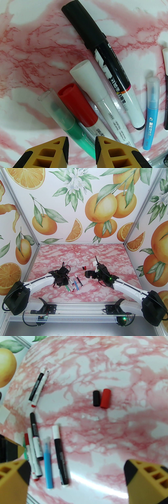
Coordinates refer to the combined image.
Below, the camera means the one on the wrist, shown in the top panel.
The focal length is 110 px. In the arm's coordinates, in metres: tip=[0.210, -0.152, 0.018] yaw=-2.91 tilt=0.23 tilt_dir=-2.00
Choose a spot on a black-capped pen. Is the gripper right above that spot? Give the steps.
Black-capped pen: pixel (94, 50)
Going straight down, the gripper lands at: (75, 136)
Offset right in the image ~ 0.014 m
Offset up in the image ~ 0.073 m
Image right, in the arm's axes = (cos(yaw), sin(yaw)) = (cos(-2.91), sin(-2.91)) = (-0.973, -0.230)
Image up, in the arm's axes = (-sin(yaw), cos(yaw)) = (0.230, -0.973)
Move = offset right * image right + offset up * image up = 0.014 * (-0.973, -0.230) + 0.073 * (0.230, -0.973) = (0.003, -0.074) m
Goal = tip + move = (0.210, -0.152) + (0.003, -0.074) = (0.213, -0.226) m
Distance to move = sqrt(0.003**2 + (-0.074)**2) = 0.074 m
Lined up (within 0.02 m)? 0.074 >= 0.02, so no
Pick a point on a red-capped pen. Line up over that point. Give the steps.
Red-capped pen: pixel (76, 104)
Going straight down, the gripper lands at: (75, 136)
Offset right in the image ~ 0.002 m
Offset up in the image ~ 0.033 m
Image right, in the arm's axes = (cos(yaw), sin(yaw)) = (cos(-2.91), sin(-2.91)) = (-0.973, -0.230)
Image up, in the arm's axes = (-sin(yaw), cos(yaw)) = (0.230, -0.973)
Move = offset right * image right + offset up * image up = 0.002 * (-0.973, -0.230) + 0.033 * (0.230, -0.973) = (0.006, -0.033) m
Goal = tip + move = (0.210, -0.152) + (0.006, -0.033) = (0.216, -0.185) m
Distance to move = sqrt(0.006**2 + (-0.033)**2) = 0.034 m
Lined up already (within 0.02 m)? 0.034 >= 0.02, so no
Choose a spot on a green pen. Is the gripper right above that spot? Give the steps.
Green pen: pixel (58, 109)
Going straight down, the gripper lands at: (75, 136)
Offset right in the image ~ -0.013 m
Offset up in the image ~ 0.029 m
Image right, in the arm's axes = (cos(yaw), sin(yaw)) = (cos(-2.91), sin(-2.91)) = (-0.973, -0.230)
Image up, in the arm's axes = (-sin(yaw), cos(yaw)) = (0.230, -0.973)
Move = offset right * image right + offset up * image up = -0.013 * (-0.973, -0.230) + 0.029 * (0.230, -0.973) = (0.019, -0.025) m
Goal = tip + move = (0.210, -0.152) + (0.019, -0.025) = (0.229, -0.177) m
Distance to move = sqrt(0.019**2 + (-0.025)**2) = 0.031 m
Lined up (within 0.02 m)? 0.031 >= 0.02, so no
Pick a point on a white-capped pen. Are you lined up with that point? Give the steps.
White-capped pen: pixel (91, 86)
Going straight down, the gripper lands at: (75, 136)
Offset right in the image ~ 0.012 m
Offset up in the image ~ 0.046 m
Image right, in the arm's axes = (cos(yaw), sin(yaw)) = (cos(-2.91), sin(-2.91)) = (-0.973, -0.230)
Image up, in the arm's axes = (-sin(yaw), cos(yaw)) = (0.230, -0.973)
Move = offset right * image right + offset up * image up = 0.012 * (-0.973, -0.230) + 0.046 * (0.230, -0.973) = (-0.001, -0.048) m
Goal = tip + move = (0.210, -0.152) + (-0.001, -0.048) = (0.209, -0.200) m
Distance to move = sqrt((-0.001)**2 + (-0.048)**2) = 0.048 m
Lined up (within 0.02 m)? 0.048 >= 0.02, so no
